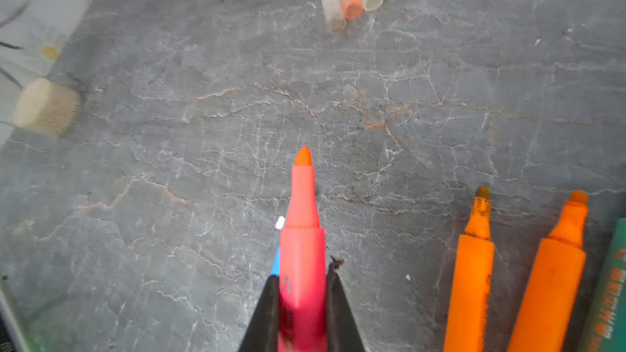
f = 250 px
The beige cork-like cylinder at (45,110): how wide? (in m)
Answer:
Probably around 0.069 metres.
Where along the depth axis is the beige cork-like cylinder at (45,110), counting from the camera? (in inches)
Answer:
Somewhere near 11.8 inches.
